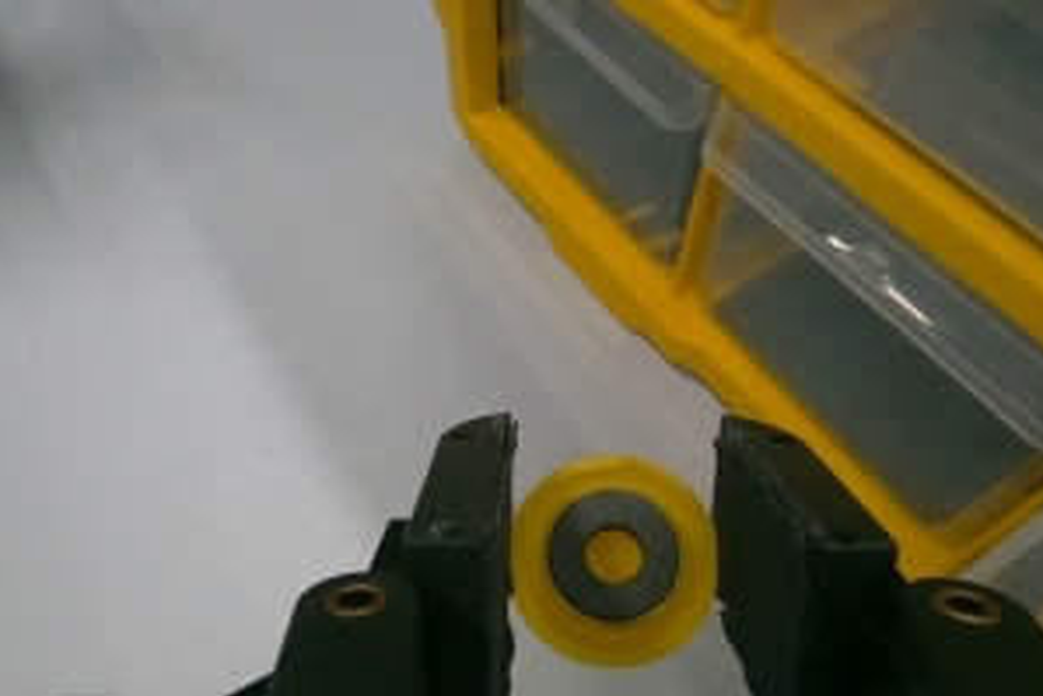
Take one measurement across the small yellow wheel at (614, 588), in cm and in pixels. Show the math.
Real size ≈ 2.4 cm
Opposite edges: (614, 456), (614, 666)
Apparent size = 666 - 456 = 210 px
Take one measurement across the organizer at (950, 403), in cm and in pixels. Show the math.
Real size ≈ 11.0 cm
Opposite edges: (719, 223), (1036, 478)
Apparent size = sqrt((1036 - 719)^2 + (478 - 223)^2) = 407 px
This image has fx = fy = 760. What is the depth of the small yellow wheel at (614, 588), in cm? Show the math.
Depth = focal length * real size / apparent size = 760 * 2.4 / 210 = 8.7 cm
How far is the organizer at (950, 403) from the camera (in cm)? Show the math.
Depth = focal length * real size / apparent size = 760 * 11.0 / 407 = 20.5 cm
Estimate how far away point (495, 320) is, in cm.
29.1
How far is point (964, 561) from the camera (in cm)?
21.2
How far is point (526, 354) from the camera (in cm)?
28.3
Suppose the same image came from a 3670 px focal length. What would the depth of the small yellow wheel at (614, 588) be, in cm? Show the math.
Depth = focal length * real size / apparent size = 3670 * 2.4 / 210 = 41.9 cm
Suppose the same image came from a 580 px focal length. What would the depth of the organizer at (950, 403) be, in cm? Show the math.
Depth = focal length * real size / apparent size = 580 * 11.0 / 407 = 15.7 cm
